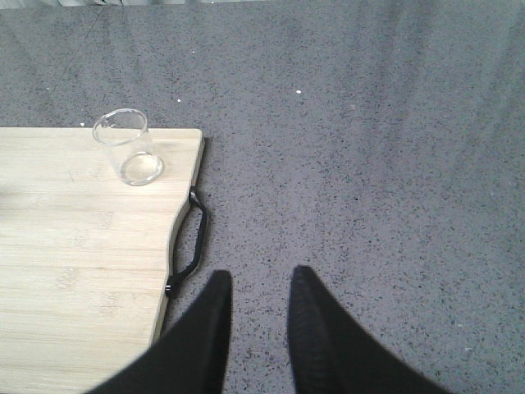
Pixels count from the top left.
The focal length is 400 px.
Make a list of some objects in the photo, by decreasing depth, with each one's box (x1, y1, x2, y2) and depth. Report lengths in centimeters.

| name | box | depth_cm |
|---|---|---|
| clear glass cup | [93, 108, 163, 186] | 39.1 |
| wooden tray | [0, 128, 203, 393] | 35.4 |

